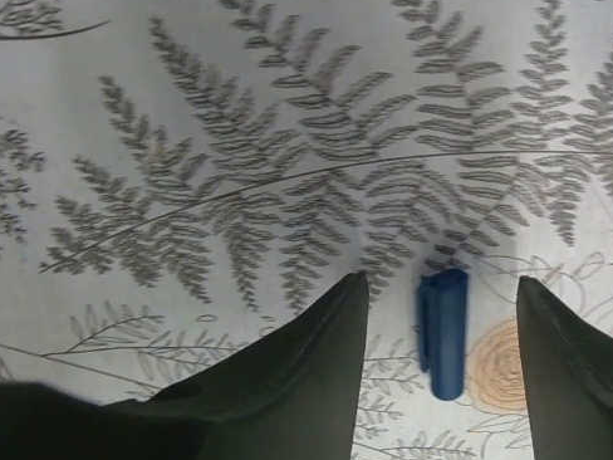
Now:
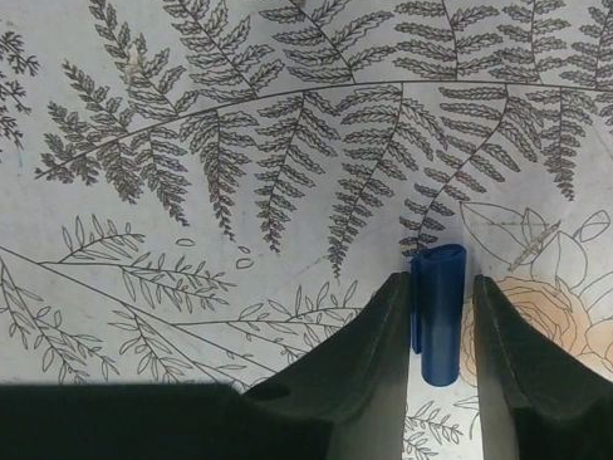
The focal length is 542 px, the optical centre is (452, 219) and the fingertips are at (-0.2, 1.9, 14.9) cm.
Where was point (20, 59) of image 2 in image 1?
[24, 156]
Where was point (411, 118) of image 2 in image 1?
[431, 187]
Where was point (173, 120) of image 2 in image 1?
[195, 204]
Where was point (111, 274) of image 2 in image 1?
[125, 357]
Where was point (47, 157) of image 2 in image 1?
[54, 251]
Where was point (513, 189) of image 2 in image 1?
[522, 241]
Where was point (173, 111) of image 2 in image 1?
[195, 196]
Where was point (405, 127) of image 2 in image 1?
[425, 196]
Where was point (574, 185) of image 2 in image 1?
[575, 233]
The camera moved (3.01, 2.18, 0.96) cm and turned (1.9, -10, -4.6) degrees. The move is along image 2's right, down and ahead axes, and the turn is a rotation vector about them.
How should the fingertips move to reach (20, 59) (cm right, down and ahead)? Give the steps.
In image 1: (24, 156)
Lens distortion: small
With the camera's turn undone = (24, 156) rotated by (-1.9, 10, 4.6) degrees = (166, 153)
Parallax in x = 166 - 20 = 146 px
Pixels from centre = 166 - 452 = -286 px
Depth = (focal length × move right - pixels from centre × move ahead) / parallax = (542 × 3.01 - (-286) × 0.96) / 146 = (1631.42 - (-274.56)) / 146 = 1905.98 / 146 = 13.1 cm
Right of the camera ≈ -10.6 cm
Down from the camera ≈ -3.9 cm
Offset = (right, down, depth) - fingertips = (-10.6, -3.9, 13.1) - (-0.2, 1.9, 14.9) = (-10.4, -5.8, -1.8) cm
If I closed now, would that point be between the fingertips? no
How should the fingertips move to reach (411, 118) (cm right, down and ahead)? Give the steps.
In image 1: (431, 187)
Lens distortion: small
With the camera's turn undone = (431, 187) rotated by (-1.9, 10, 4.6) degrees = (528, 207)
Parallax in x = 528 - 411 = 117 px
Pixels from centre = 528 - 452 = 76 px
Depth = (focal length × move right - pixels from centre × move ahead) / parallax = (542 × 3.01 - 76 × 0.96) / 117 = (1631.42 - 72.96) / 117 = 1558.46 / 117 = 13.3 cm
Right of the camera = (x - centre x) × depth / focal length = (411 - 452) × 13.3 / 542 = -1.0 cm
Down from the camera = (y - centre y) × depth / focal length = (118 - 219) × 13.3 / 542 = -2.5 cm
Offset = (right, down, depth) - fingertips = (-1.0, -2.5, 13.3) - (-0.2, 1.9, 14.9) = (-0.8, -4.4, -1.6) cm
If I closed now, would that point be between the fingertips? no
